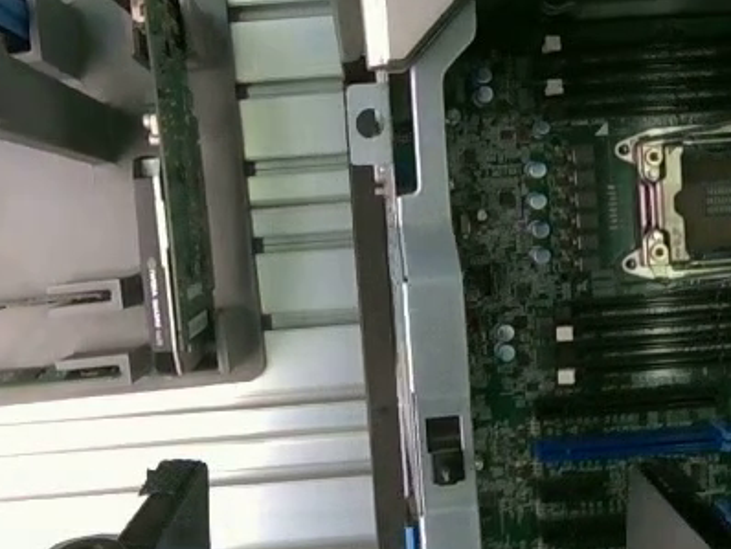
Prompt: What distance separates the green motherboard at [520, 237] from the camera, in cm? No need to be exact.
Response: Roughly 35 centimeters.

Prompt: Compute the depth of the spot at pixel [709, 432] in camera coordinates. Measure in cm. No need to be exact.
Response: Roughly 35 centimeters.

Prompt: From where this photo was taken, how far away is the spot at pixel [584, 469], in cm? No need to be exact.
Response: Roughly 36 centimeters.

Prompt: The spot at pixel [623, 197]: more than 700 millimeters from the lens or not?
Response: No.

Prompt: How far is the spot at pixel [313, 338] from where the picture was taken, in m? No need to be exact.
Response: Roughly 0.37 meters.

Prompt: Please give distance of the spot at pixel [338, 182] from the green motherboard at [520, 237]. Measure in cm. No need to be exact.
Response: Roughly 10 centimeters.

